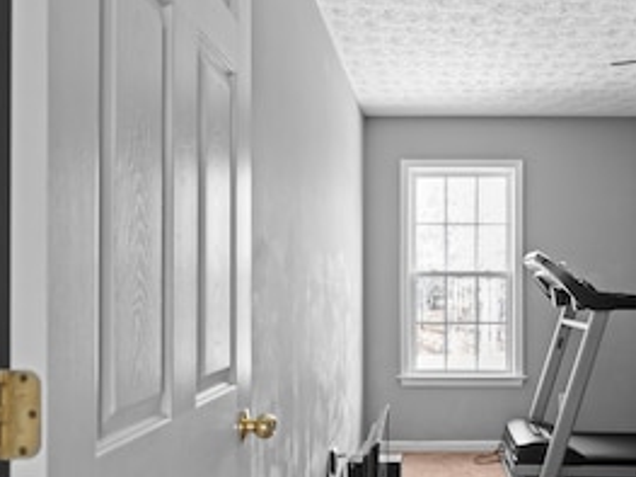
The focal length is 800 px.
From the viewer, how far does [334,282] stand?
15.0ft

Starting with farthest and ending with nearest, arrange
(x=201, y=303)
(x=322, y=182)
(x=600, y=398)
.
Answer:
(x=600, y=398) → (x=322, y=182) → (x=201, y=303)

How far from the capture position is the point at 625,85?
5265 millimetres

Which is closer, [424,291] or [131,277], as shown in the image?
[131,277]

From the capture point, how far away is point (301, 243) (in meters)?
3.51

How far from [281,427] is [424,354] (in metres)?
3.53

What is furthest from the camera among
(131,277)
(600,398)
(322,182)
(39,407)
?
(600,398)

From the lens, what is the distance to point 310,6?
12.4 feet

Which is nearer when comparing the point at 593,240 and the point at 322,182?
the point at 322,182

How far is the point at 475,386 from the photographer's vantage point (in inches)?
242

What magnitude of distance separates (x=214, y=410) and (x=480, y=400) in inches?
200

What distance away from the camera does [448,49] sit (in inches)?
183

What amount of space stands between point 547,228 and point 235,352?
5062mm

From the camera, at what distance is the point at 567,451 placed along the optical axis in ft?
15.6

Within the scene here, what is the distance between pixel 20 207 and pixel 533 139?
5.79m

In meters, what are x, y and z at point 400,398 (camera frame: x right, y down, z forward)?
(0.66, 1.26, 6.23)

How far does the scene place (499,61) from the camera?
4.85m

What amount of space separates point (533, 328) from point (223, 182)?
5.07m

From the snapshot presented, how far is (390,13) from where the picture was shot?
410 cm

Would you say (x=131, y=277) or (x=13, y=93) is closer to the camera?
(x=13, y=93)

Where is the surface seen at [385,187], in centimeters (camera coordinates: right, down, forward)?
(56, -40, 637)

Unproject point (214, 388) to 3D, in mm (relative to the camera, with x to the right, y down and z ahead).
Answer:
(-171, 259, 1412)

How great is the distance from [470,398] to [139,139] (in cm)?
543
